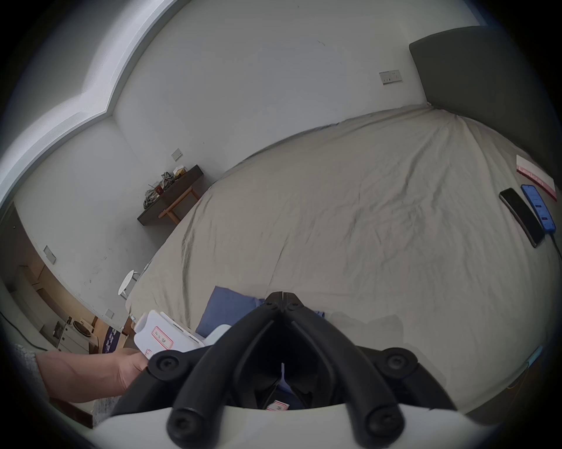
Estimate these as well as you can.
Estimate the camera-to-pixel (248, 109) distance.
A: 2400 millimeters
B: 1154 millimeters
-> B: 1154 millimeters
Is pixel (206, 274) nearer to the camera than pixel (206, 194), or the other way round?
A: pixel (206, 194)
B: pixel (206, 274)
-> B: pixel (206, 274)
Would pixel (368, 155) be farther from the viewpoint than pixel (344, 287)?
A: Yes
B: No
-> A: Yes
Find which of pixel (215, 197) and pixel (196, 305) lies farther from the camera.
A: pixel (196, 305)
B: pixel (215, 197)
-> B: pixel (215, 197)
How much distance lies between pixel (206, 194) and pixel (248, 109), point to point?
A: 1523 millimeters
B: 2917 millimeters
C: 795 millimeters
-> C: 795 millimeters
